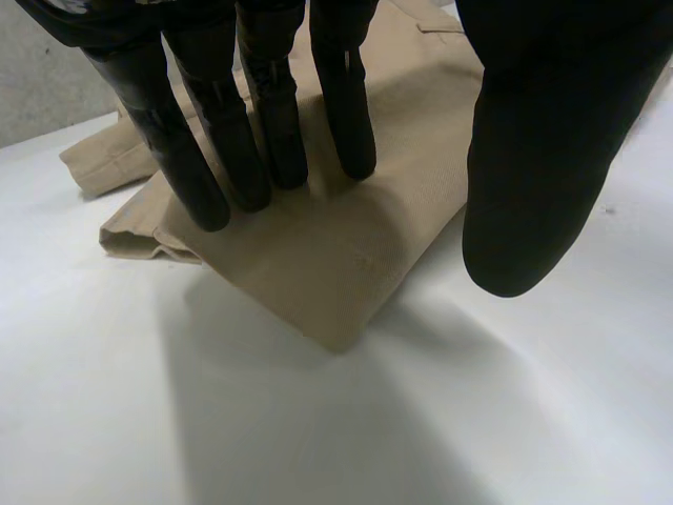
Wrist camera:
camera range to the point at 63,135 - 61.0 centimetres
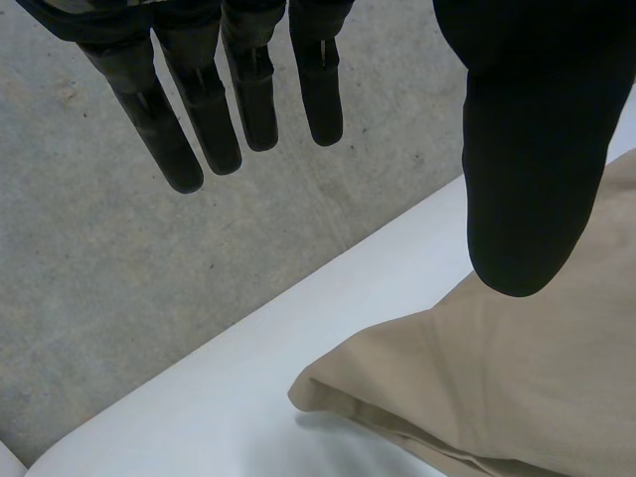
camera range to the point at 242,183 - 62.5 centimetres
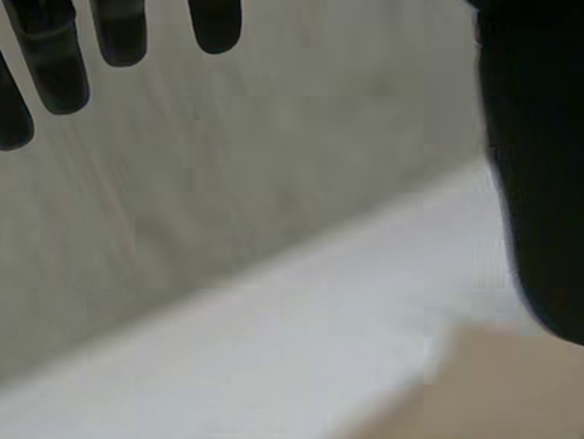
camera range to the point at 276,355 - 56.6 centimetres
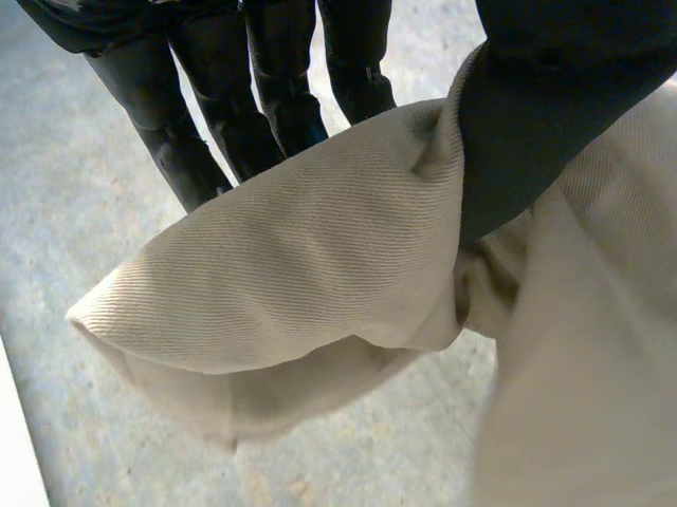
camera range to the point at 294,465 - 60.2 centimetres
